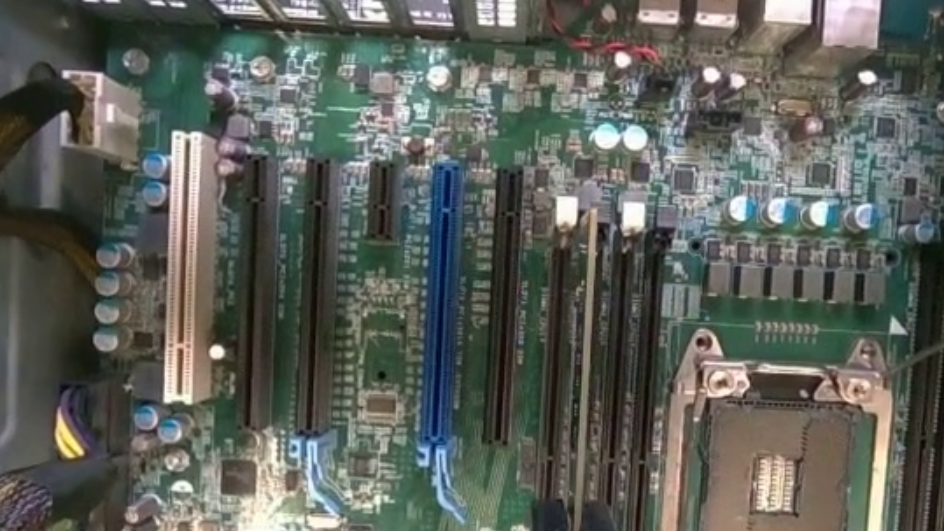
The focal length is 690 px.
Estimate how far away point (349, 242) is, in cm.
22.7
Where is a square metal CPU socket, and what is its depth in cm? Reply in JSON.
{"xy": [776, 463], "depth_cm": 23.2}
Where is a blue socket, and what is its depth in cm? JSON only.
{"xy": [440, 325], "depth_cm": 22.2}
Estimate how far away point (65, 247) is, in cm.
21.4
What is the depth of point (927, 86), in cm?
22.8
